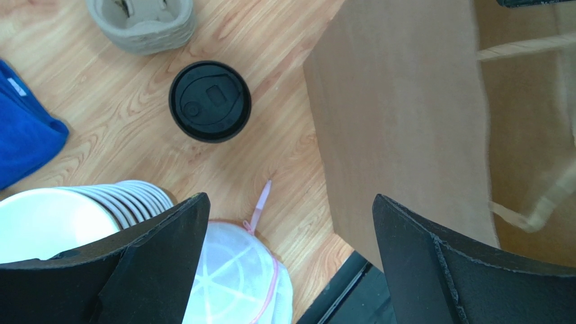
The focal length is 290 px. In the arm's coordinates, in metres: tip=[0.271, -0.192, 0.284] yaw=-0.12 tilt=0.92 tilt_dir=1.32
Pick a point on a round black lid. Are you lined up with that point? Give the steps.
Round black lid: pixel (210, 101)
Where the gripper would land, going straight down: (258, 183)
Offset right in the picture ≈ -0.058 m
Offset up in the picture ≈ 0.091 m
Picture right, in the arm's axes = (cos(yaw), sin(yaw)) = (cos(-0.12), sin(-0.12)) = (0.993, -0.120)
Picture up, in the arm's axes = (-sin(yaw), cos(yaw)) = (0.120, 0.993)
Move = offset right * picture right + offset up * picture up = -0.058 * (0.993, -0.120) + 0.091 * (0.120, 0.993) = (-0.047, 0.097) m
New position = tip + move = (0.271, -0.192) + (-0.047, 0.097) = (0.224, -0.095) m
Length of the move = sqrt((-0.047)^2 + 0.097^2) = 0.108 m
Lined up (within 0.02 m)? 0.108 >= 0.02, so no
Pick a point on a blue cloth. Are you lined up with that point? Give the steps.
Blue cloth: pixel (33, 133)
Where the gripper would land, going straight down: (258, 183)
Offset right in the picture ≈ -0.270 m
Offset up in the picture ≈ 0.059 m
Picture right, in the arm's axes = (cos(yaw), sin(yaw)) = (cos(-0.12), sin(-0.12)) = (0.993, -0.120)
Picture up, in the arm's axes = (-sin(yaw), cos(yaw)) = (0.120, 0.993)
Move = offset right * picture right + offset up * picture up = -0.270 * (0.993, -0.120) + 0.059 * (0.120, 0.993) = (-0.261, 0.091) m
New position = tip + move = (0.271, -0.192) + (-0.261, 0.091) = (0.010, -0.101) m
Length of the move = sqrt((-0.261)^2 + 0.091^2) = 0.276 m
Lined up (within 0.02 m)? 0.276 >= 0.02, so no
